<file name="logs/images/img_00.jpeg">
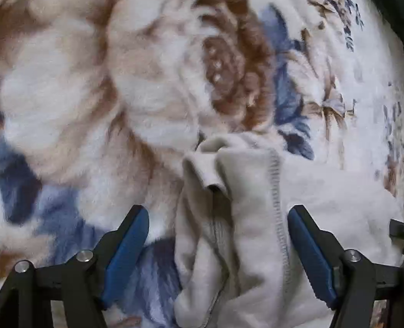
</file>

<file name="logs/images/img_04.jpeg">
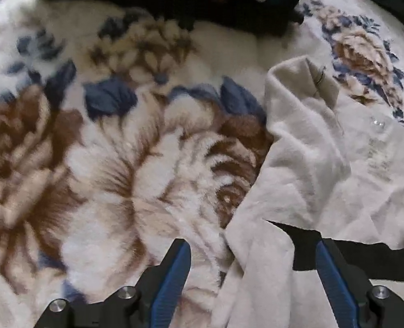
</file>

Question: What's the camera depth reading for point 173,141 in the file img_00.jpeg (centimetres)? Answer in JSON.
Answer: {"answer_cm": 11.9}

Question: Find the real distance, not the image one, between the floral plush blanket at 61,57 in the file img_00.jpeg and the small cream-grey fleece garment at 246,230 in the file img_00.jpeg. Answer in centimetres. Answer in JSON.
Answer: {"answer_cm": 11.3}

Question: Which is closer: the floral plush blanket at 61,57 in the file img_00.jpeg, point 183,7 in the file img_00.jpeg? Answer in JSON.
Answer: {"answer": "floral plush blanket at 61,57 in the file img_00.jpeg"}

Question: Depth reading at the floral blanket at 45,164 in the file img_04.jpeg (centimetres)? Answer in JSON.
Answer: {"answer_cm": 15.5}

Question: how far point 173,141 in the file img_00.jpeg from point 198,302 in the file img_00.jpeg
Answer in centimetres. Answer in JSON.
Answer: {"answer_cm": 8.3}

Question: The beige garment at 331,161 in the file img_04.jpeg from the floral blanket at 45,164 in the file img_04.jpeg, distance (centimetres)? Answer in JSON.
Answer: {"answer_cm": 20.8}

